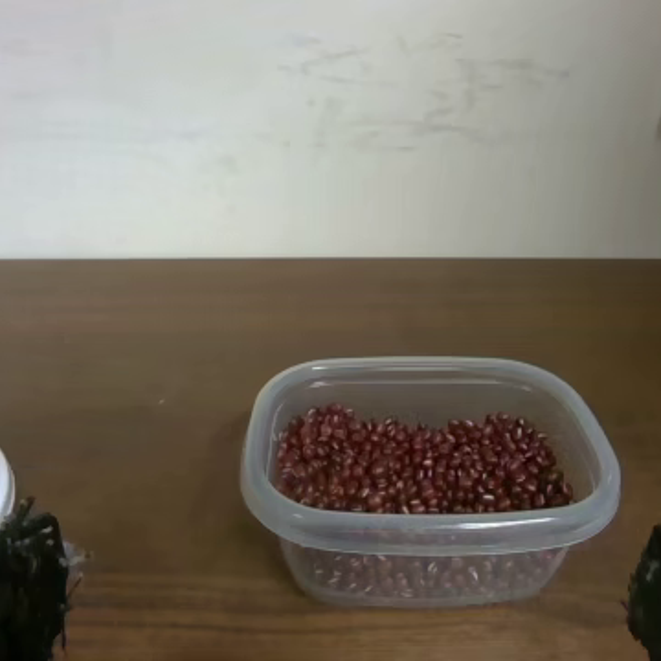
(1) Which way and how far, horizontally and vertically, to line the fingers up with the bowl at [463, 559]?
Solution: right 1.7 in, then down 4.7 in
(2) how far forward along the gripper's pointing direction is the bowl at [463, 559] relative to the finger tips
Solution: about 4.5 in
